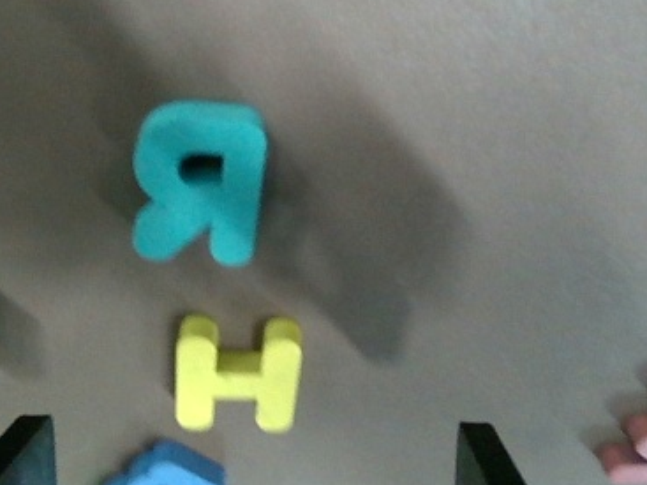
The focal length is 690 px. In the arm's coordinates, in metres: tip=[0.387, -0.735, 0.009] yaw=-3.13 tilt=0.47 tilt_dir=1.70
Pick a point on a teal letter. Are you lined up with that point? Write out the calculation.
Teal letter: pixel (201, 152)
Where the gripper would land: (256, 418)
Gap right in the image ≈ -0.006 m
Gap up in the image ≈ 0.077 m
Image right, in the arm's axes = (cos(yaw), sin(yaw)) = (cos(-3.13), sin(-3.13)) = (-1.000, -0.012)
Image up, in the arm's axes = (-sin(yaw), cos(yaw)) = (0.012, -1.000)
Move = gap right · image right + gap up · image up = -0.006 · (-1.000, -0.012) + 0.077 · (0.012, -1.000) = (0.007, -0.077) m
Target = tip + move = (0.387, -0.735) + (0.007, -0.077) = (0.394, -0.812) m
Distance to move = √(0.007² + (-0.077)²) = 0.077 m
Lined up (within 0.02 m)? 0.077 ≥ 0.02, so no
